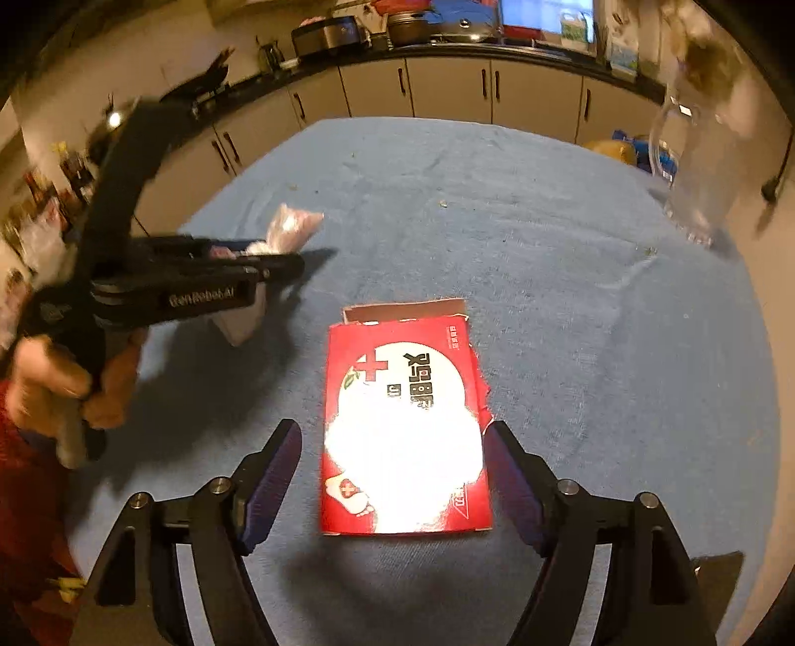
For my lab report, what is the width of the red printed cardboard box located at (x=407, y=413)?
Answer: About 7.3 centimetres.
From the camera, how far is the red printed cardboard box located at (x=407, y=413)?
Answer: The depth is 12.6 centimetres.
